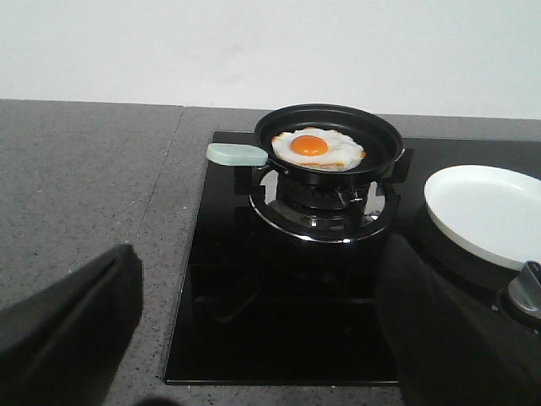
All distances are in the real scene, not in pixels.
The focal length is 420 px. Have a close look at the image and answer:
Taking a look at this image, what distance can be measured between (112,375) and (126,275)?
0.072 feet

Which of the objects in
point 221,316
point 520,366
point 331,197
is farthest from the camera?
point 331,197

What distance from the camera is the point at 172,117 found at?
2.234 feet

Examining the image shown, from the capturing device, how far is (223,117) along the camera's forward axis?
69.3 centimetres

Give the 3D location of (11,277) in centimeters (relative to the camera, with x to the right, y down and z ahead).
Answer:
(-24.1, 8.5, 39.0)

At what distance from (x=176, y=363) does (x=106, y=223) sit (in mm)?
197

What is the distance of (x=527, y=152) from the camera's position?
0.636 m

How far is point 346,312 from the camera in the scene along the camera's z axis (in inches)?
14.55

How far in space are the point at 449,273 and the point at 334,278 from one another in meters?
0.116

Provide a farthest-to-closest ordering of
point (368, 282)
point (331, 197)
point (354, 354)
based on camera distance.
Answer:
1. point (331, 197)
2. point (368, 282)
3. point (354, 354)

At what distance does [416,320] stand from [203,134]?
0.576 metres

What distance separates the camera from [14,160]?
0.556 m

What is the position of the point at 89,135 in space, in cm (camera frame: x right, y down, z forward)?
(-26.9, -7.4, 62.1)

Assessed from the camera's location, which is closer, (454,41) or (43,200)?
(43,200)

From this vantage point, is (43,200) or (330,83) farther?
(330,83)

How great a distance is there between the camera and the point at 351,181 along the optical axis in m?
0.411

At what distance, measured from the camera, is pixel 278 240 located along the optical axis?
0.443 meters

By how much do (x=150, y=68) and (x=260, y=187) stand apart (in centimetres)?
33.1

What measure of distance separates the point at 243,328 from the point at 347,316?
0.091 meters

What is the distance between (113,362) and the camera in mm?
96

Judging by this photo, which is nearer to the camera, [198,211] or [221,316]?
[221,316]

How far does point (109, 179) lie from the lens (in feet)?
1.736

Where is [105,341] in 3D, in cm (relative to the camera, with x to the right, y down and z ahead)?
(-3.6, 3.4, 9.1)
